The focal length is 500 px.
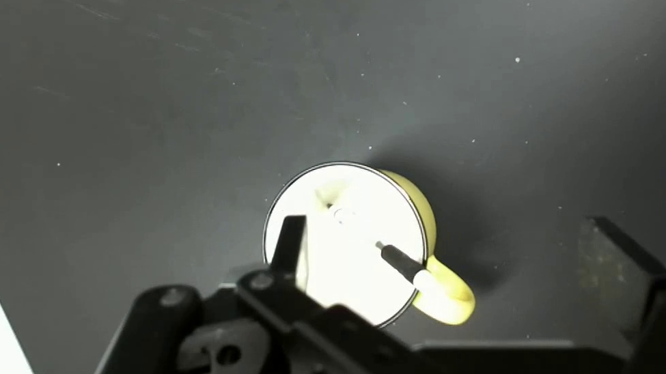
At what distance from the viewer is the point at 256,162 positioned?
38.8 centimetres

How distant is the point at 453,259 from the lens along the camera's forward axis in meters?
0.34

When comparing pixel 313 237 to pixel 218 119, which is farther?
pixel 218 119

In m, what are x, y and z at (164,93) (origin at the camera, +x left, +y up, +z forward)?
(0.136, 0.076, 0.412)

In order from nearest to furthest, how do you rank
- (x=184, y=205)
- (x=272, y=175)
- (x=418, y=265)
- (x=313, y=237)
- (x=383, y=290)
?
(x=418, y=265), (x=383, y=290), (x=313, y=237), (x=272, y=175), (x=184, y=205)

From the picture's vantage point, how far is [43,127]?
0.45m

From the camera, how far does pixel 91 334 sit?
1.470ft

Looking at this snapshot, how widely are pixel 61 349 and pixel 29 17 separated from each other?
29.8 cm

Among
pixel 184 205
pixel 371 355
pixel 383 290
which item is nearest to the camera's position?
pixel 371 355

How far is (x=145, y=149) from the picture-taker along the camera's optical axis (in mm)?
420

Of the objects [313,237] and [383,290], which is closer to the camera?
[383,290]

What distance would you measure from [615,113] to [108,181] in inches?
15.39

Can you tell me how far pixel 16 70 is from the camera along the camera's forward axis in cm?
46.0

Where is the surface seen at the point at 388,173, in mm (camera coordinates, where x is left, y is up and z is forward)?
(-38, 9, 345)

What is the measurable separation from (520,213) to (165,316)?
27.6cm

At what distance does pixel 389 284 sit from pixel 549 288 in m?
0.12

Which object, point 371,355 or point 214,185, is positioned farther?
point 214,185

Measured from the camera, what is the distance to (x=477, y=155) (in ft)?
1.10

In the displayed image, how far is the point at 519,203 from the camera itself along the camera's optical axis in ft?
1.08

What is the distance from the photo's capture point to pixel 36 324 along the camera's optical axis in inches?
18.39

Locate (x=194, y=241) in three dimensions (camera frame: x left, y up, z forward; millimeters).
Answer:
(111, -44, 409)

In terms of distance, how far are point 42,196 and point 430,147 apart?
347 mm

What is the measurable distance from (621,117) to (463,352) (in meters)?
0.27
